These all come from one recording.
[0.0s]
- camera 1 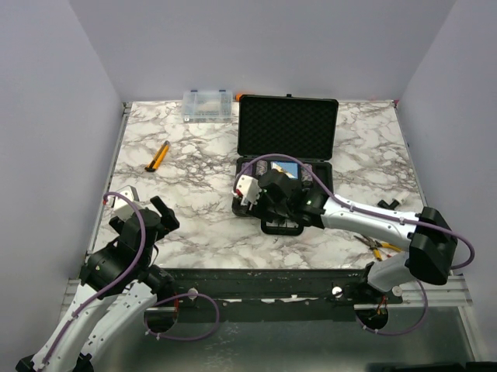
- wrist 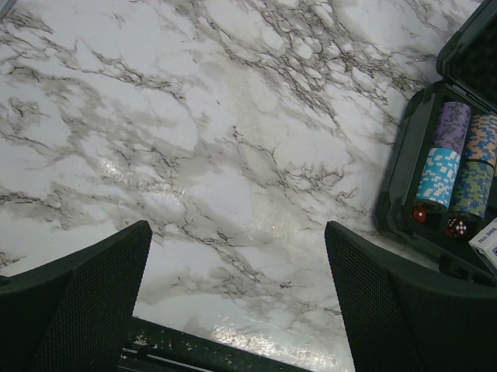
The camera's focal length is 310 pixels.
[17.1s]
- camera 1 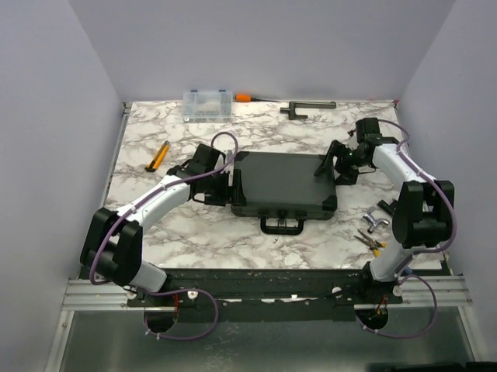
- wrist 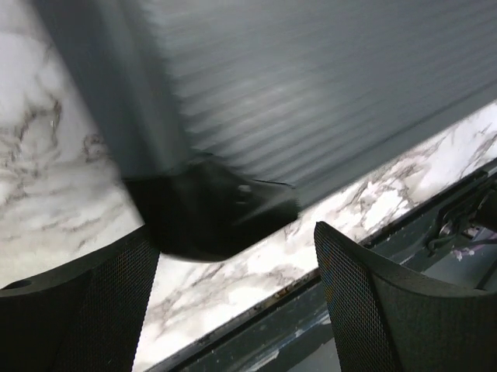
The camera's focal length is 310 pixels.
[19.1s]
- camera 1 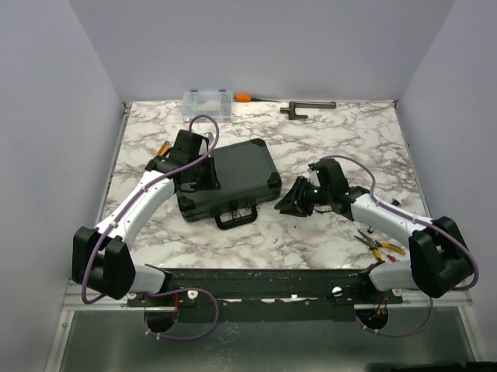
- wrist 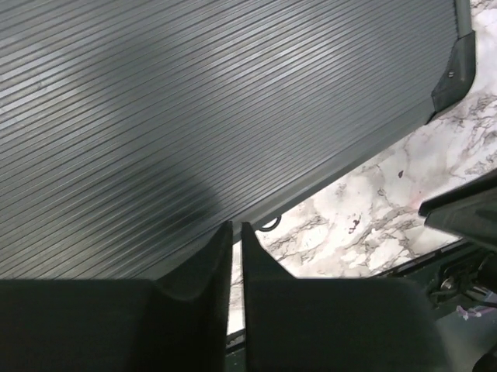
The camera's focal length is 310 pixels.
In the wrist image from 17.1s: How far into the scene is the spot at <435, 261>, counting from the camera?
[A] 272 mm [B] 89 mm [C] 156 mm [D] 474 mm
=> [D] 474 mm
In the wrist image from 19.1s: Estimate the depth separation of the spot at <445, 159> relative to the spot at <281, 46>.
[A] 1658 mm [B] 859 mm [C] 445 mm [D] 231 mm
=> [D] 231 mm
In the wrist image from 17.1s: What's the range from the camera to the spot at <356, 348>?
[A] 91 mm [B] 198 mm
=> [A] 91 mm
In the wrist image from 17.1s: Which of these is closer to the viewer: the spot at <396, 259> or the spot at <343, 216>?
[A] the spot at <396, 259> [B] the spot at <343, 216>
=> [B] the spot at <343, 216>
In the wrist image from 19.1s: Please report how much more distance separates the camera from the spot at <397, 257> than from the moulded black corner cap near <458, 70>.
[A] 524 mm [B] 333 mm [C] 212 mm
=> [C] 212 mm
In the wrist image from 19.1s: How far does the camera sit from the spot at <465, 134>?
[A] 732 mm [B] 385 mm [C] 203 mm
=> [B] 385 mm
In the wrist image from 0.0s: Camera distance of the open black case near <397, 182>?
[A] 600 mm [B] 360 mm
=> [B] 360 mm
